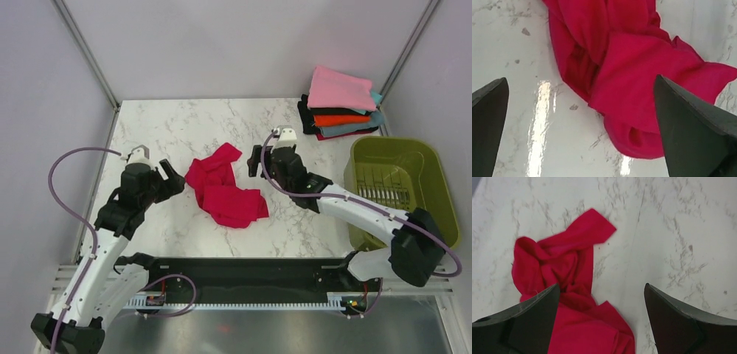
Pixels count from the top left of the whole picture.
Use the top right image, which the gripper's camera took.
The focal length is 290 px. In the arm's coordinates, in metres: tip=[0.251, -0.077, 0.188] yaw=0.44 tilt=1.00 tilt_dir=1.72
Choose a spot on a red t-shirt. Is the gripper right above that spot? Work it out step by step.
Red t-shirt: at (601, 18)
Where the gripper would land: (512, 75)
Gap right in the picture: about 0.078 m
Gap up in the picture: about 0.057 m
Picture right, in the arm's axes = (cos(yaw), sin(yaw)) = (cos(0.44), sin(0.44)) = (0.905, 0.426)
Picture up, in the arm's axes = (-sin(yaw), cos(yaw)) = (-0.426, 0.905)
Move = gap right * picture right + gap up * picture up = 0.078 * (0.905, 0.426) + 0.057 * (-0.426, 0.905) = (0.046, 0.085) m
Target = tip + move = (0.251, -0.077) + (0.046, 0.085) = (0.297, 0.008) m
Distance to move = sqrt(0.046^2 + 0.085^2) = 0.097 m
Lined up (within 0.02 m)? 0.097 >= 0.02, so no
